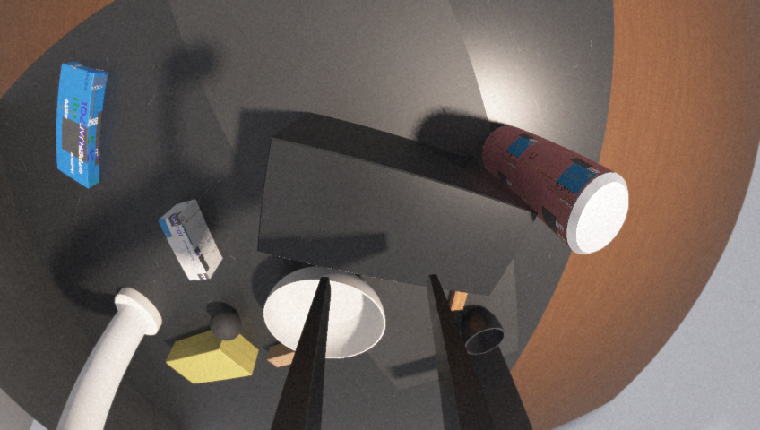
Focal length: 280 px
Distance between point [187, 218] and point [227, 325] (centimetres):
14
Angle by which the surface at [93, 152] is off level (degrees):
90
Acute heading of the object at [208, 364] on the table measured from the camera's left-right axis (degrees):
26
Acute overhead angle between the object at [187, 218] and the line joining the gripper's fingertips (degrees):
82
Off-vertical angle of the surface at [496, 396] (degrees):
0
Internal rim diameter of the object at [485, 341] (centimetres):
5
